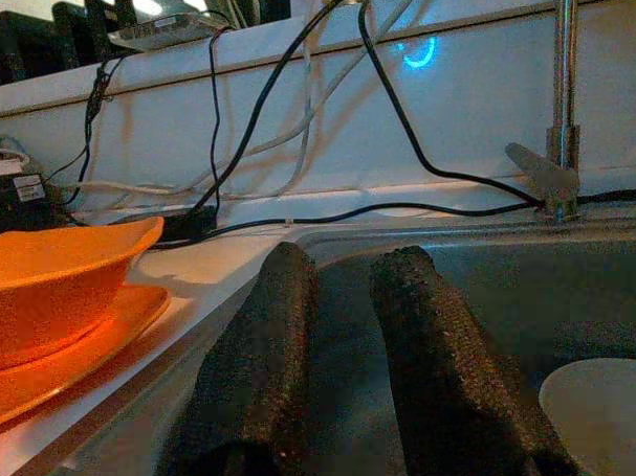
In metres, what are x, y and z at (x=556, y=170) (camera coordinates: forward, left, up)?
(0.353, -0.204, 0.058)

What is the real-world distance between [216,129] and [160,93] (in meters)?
0.093

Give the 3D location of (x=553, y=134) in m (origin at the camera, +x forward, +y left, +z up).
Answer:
(0.379, -0.216, 0.095)

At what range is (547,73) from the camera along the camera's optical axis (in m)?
0.400

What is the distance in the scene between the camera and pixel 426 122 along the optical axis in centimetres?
44.9

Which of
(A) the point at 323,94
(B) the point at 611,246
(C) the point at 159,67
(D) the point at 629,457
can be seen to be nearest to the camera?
(D) the point at 629,457

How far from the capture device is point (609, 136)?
1.339 feet

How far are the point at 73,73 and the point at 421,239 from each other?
51.0 cm

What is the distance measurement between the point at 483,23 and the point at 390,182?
18.6 cm

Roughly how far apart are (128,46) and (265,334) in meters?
0.549

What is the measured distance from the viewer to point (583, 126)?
411 mm

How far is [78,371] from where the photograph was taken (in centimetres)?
21.6

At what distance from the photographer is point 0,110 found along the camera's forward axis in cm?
62.3

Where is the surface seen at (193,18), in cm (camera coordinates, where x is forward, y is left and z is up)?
(45.2, 13.7, 24.2)

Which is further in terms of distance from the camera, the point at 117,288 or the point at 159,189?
the point at 159,189

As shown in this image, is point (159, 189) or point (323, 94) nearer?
point (323, 94)

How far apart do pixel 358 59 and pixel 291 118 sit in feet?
0.377

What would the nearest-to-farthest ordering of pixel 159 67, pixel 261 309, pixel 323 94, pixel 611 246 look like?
pixel 261 309 → pixel 611 246 → pixel 323 94 → pixel 159 67

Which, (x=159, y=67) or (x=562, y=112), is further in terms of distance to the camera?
(x=159, y=67)

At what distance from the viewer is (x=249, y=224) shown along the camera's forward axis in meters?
0.525

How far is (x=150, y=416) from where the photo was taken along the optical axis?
20.2cm

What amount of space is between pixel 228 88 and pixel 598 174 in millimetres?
419

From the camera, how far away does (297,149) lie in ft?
1.654
